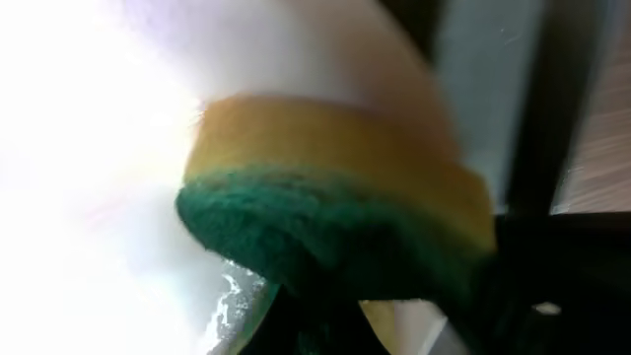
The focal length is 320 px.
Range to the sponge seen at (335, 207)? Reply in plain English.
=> The range from the camera to the sponge seen at (335, 207) is 90 mm.
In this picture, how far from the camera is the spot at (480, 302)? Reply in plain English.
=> The distance between the lens and the spot at (480, 302) is 88 mm.
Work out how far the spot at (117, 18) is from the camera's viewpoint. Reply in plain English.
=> The picture puts the spot at (117, 18) at a depth of 63 mm.
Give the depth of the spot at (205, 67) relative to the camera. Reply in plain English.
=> The depth at the spot at (205, 67) is 74 mm.
